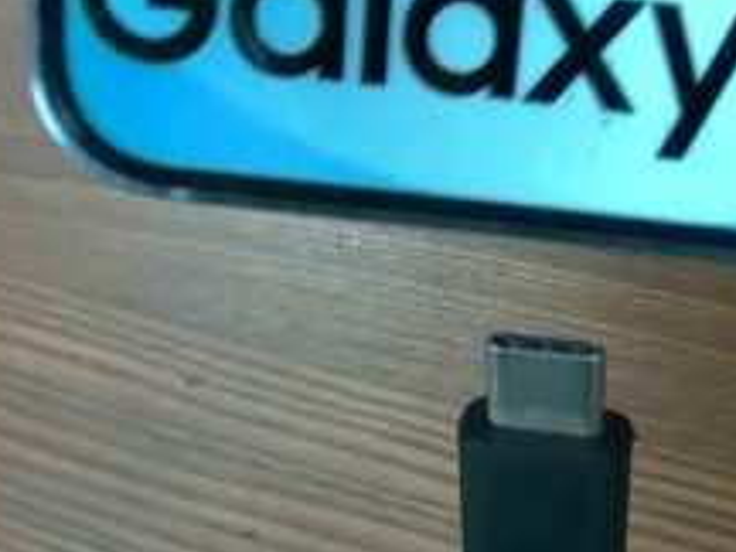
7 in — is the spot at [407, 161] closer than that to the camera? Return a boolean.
true

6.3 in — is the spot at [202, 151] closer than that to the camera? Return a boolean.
true

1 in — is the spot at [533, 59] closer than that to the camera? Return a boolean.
false

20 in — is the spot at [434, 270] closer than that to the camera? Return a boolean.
true

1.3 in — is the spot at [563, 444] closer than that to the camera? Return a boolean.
false

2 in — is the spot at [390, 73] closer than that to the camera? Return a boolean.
false

